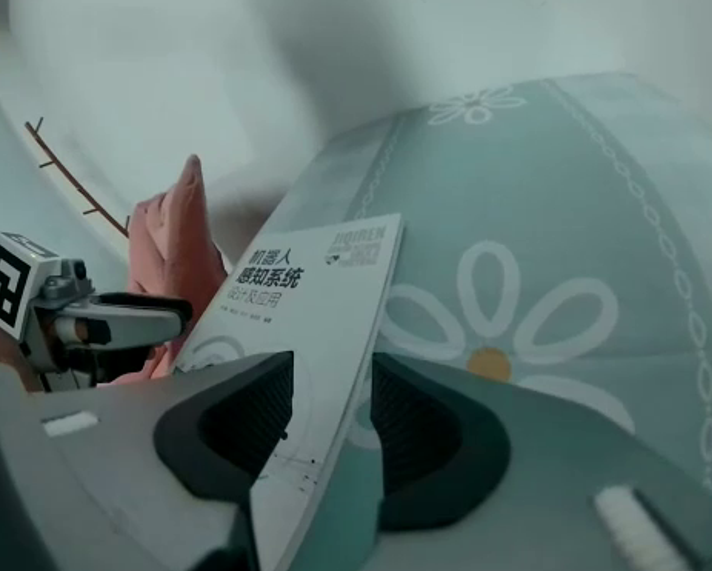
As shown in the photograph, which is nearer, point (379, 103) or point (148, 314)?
point (148, 314)

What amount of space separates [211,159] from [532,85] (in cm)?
81.8

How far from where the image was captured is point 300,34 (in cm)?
28.7

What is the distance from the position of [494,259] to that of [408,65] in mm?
398

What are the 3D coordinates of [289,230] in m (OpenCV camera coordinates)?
(-0.086, -0.071, 0.287)

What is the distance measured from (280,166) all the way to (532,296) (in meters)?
0.609

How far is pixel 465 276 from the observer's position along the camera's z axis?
16.2 cm

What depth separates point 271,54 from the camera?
32.6 centimetres

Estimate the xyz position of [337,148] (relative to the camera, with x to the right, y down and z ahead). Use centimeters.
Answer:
(-3.3, -26.1, 39.4)

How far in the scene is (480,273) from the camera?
155 mm

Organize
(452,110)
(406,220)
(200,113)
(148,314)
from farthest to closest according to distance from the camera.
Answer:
(200,113) > (452,110) > (406,220) > (148,314)

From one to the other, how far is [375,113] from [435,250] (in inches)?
15.14

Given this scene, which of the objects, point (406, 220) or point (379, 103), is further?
point (379, 103)

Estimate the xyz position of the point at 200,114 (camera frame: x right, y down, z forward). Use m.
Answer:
(-0.436, -0.465, 0.459)

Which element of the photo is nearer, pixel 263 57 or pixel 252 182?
pixel 263 57

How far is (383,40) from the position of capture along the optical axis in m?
0.274

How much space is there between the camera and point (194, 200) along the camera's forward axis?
332 mm

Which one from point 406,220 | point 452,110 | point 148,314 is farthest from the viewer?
point 452,110

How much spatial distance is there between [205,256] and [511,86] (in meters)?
0.619

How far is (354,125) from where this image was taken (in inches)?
16.63

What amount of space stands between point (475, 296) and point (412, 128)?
29.5 cm

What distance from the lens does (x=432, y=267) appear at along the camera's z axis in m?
0.176

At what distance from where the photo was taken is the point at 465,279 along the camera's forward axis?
162 millimetres
